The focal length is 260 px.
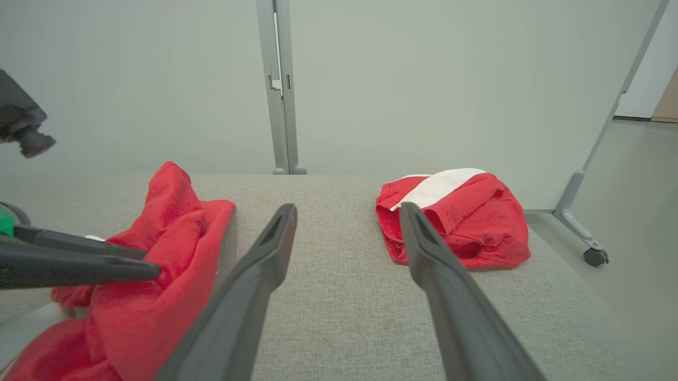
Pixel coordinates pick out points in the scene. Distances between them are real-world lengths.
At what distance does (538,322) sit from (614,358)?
5.9 cm

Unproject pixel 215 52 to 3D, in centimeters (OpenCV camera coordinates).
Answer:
(-29.8, -33.5, 62.3)

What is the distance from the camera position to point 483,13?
0.60 metres

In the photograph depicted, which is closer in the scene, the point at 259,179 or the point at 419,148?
the point at 259,179

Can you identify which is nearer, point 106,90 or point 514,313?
point 514,313

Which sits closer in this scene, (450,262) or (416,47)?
(450,262)

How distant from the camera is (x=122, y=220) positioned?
328mm

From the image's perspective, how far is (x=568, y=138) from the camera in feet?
2.52

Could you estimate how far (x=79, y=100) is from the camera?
26.13 inches

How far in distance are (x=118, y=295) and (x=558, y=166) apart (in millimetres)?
1077

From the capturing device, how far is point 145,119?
2.287 feet

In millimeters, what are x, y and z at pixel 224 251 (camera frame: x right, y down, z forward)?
(-124, 66, 283)

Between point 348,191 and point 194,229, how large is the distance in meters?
0.24

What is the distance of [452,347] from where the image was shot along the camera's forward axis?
5.9 cm

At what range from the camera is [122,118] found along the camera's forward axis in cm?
69.2

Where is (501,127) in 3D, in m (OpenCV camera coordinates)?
(0.472, -0.183, 0.747)

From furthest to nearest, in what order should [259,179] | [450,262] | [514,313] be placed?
[259,179] → [514,313] → [450,262]

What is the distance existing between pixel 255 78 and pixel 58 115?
1.878ft

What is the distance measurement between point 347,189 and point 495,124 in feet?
1.88

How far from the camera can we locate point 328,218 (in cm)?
34.5

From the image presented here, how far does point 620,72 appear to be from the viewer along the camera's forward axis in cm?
67.3

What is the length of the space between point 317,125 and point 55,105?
71.6 cm

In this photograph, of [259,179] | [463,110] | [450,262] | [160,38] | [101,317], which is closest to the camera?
[450,262]
